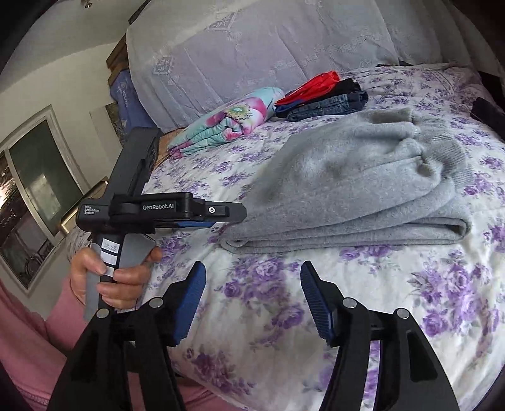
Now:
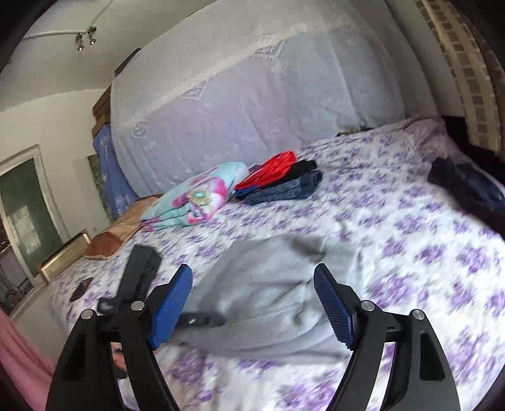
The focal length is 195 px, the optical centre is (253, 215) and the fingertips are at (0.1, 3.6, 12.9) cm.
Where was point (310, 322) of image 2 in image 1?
[436, 174]
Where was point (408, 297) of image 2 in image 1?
[488, 189]
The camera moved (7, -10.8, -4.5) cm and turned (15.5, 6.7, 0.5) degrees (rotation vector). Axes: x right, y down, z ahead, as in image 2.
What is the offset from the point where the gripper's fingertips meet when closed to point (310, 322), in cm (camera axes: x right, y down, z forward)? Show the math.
Same point in image 1: (436, 174)
Lens distortion: too large to triangulate
Depth by eye ~ 16.0 cm
Right of the camera ~ 5.4 cm
Down from the camera ~ 10.1 cm
Offset = (right, down, depth) - fingertips = (5.4, 10.1, 16.0) - (0.1, 3.6, 12.9) = (5.3, 6.5, 3.1) cm
Would closing now pinch that exact spot? no
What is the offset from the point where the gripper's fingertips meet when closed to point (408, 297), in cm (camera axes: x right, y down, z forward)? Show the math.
Same point in image 1: (488, 189)
Lens distortion: too large to triangulate
Depth by eye ~ 17.3 cm
Right of the camera ~ 19.7 cm
Down from the camera ~ 10.3 cm
Offset = (right, down, depth) - fingertips = (19.7, 10.3, 17.3) - (0.1, 3.6, 12.9) = (19.6, 6.7, 4.4) cm
Would closing now pinch that exact spot? no
